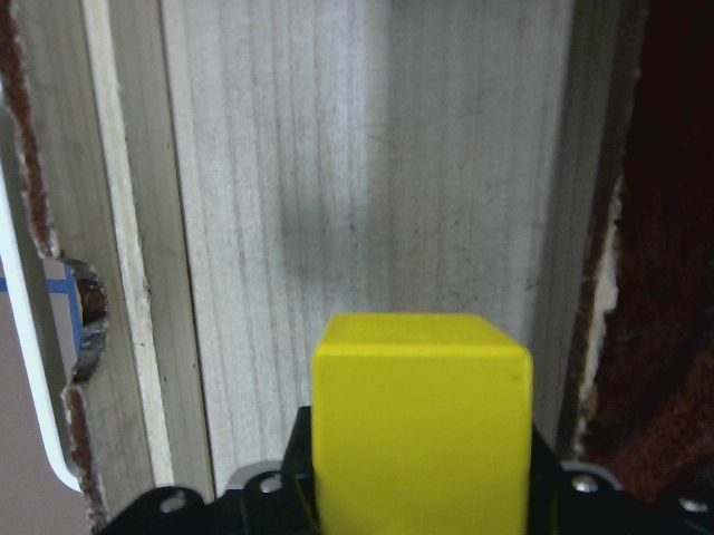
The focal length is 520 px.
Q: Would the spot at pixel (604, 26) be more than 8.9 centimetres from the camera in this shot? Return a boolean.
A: True
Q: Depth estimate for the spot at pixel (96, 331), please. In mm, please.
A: 176 millimetres.
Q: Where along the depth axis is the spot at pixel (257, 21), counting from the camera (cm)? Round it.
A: 19 centimetres.
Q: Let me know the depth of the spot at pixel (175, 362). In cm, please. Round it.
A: 21 centimetres.
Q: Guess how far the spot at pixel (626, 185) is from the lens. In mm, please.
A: 122 millimetres.
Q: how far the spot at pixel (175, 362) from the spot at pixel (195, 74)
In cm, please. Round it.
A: 11 centimetres.
